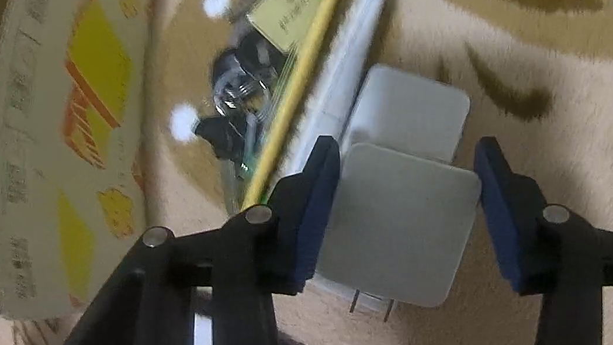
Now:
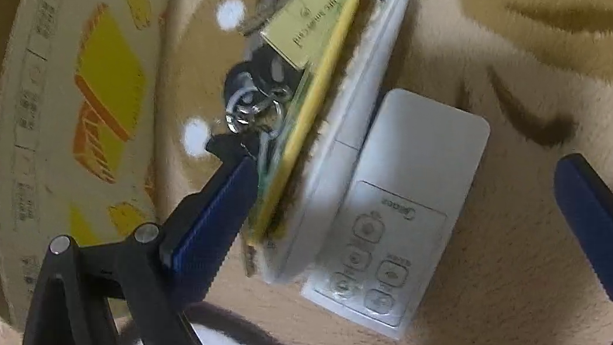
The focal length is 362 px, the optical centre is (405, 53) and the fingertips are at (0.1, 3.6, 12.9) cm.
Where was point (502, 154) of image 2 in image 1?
[481, 126]
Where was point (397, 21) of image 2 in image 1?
[378, 3]
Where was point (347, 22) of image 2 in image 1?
[332, 1]
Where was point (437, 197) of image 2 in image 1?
[420, 167]
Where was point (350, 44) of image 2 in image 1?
[334, 26]
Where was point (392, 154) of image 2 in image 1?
[377, 127]
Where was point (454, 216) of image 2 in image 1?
[437, 185]
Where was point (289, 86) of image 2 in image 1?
[275, 69]
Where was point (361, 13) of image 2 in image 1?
out of view
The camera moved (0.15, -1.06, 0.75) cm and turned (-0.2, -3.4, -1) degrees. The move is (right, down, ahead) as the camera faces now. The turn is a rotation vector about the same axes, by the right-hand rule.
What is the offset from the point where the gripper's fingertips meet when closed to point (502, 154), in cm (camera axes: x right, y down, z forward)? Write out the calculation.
In image 1: (481, 126)
Lens distortion: small
With the camera's turn undone = (481, 126) rotated by (0.2, 3.4, 1) degrees = (502, 127)
Disparity in y = 127 - 154 = -27 px
Pixels from centre = 127 - 53 = 74 px
Depth = (focal length × move down - pixels from centre × move ahead) / disparity = (362 × (-1.06) - 74 × 0.75) / (-27) = (-383.72 - 55.5) / (-27) = -439.22 / (-27) = 16.3 cm
Right of the camera ≈ 4.6 cm
Down from the camera ≈ 4.8 cm
From the fingertips = (right, down, depth) - fingertips = (4.6, 4.8, 16.3) - (0.1, 3.6, 12.9) = (4.5, 1.2, 3.4) cm
If I closed now, would that point be between the fingertips? no
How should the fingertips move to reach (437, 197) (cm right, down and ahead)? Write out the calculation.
In image 1: (420, 167)
Lens distortion: too large to triangulate
Estimated depth ≈ 13.8 cm
Right of the camera ≈ 1.3 cm
Down from the camera ≈ 5.8 cm
From the fingertips = (right, down, depth) - fingertips = (1.3, 5.8, 13.8) - (0.1, 3.6, 12.9) = (1.2, 2.2, 0.9) cm
If I closed now, would that point be between the fingertips? no
